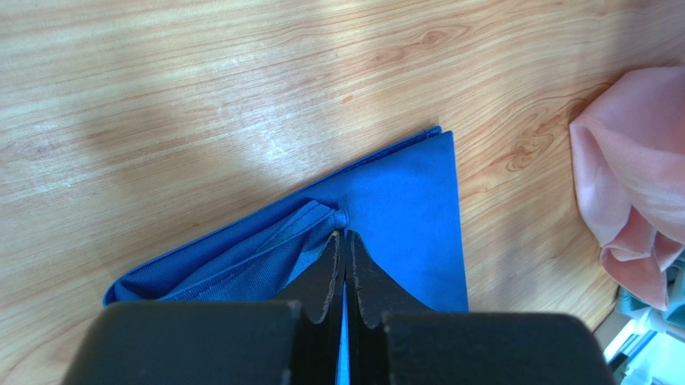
The camera is separated from the pink shirt at 634,177 by 8.2 inches.
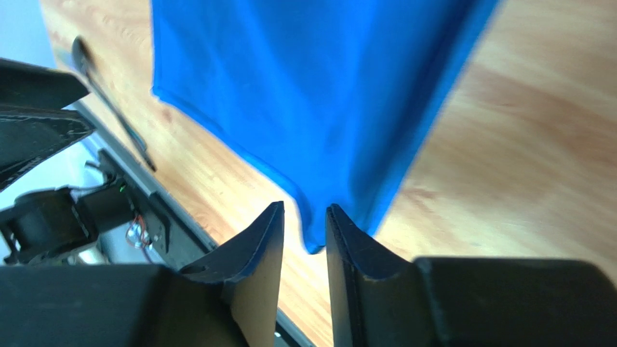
The camera is separated from the napkin at 313,235 by 9.1 inches.
